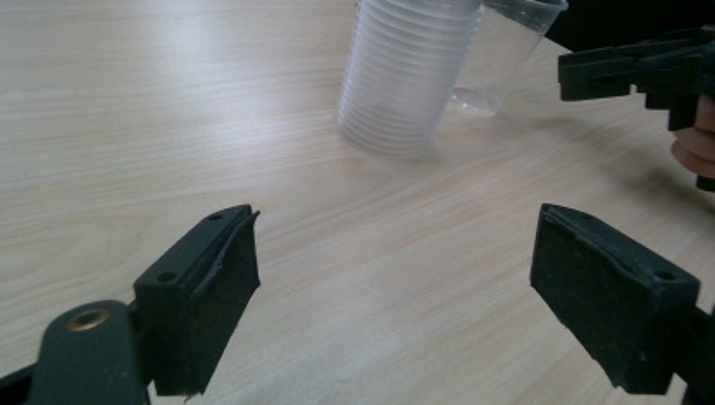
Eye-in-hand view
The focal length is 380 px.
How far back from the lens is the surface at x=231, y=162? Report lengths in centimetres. 21.4cm
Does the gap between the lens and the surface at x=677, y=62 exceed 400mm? nope
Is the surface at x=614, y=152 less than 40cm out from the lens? yep
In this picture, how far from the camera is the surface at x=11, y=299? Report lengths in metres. 0.137m
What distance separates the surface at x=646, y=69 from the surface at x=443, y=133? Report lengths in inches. 5.1in
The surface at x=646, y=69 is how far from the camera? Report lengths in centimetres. 22.4cm
